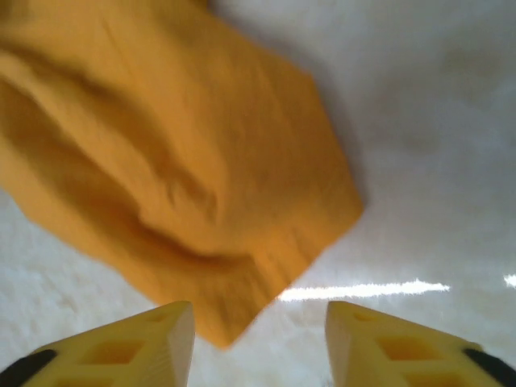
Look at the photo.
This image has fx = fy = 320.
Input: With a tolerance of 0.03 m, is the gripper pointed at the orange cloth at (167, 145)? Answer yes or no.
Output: no
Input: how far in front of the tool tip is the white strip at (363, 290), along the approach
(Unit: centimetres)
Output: 4.9 cm
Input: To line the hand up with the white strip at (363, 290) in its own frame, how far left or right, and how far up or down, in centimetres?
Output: right 5.0 cm, then down 3.5 cm
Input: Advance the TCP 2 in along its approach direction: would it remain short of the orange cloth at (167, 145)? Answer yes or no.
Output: yes
